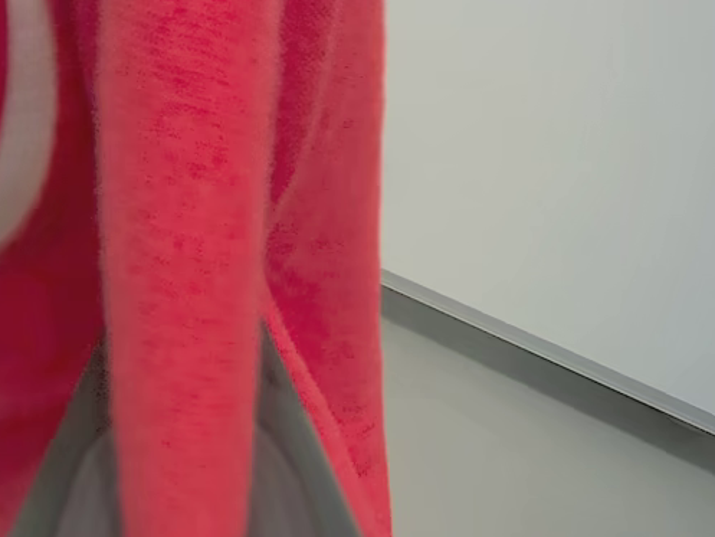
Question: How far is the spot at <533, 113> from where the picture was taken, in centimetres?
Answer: 62.9 centimetres

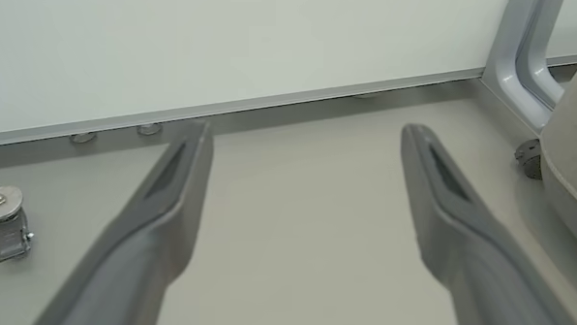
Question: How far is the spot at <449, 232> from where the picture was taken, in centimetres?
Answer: 8.1 centimetres

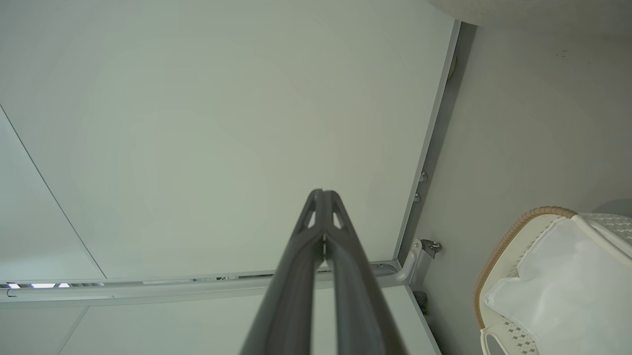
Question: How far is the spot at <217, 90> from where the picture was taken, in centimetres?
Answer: 62.6 centimetres

